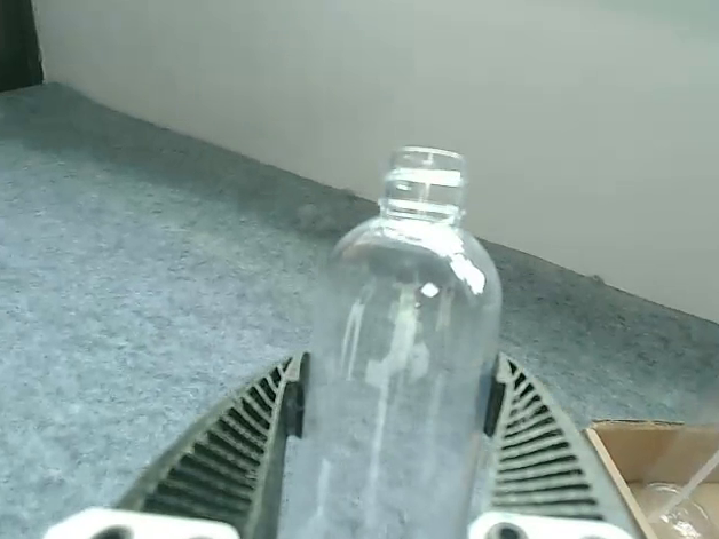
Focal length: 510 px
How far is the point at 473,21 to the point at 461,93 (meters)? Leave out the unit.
0.055
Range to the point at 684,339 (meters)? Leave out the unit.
0.386
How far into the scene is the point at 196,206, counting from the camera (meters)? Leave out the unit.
0.458
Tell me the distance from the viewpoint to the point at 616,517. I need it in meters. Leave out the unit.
0.075
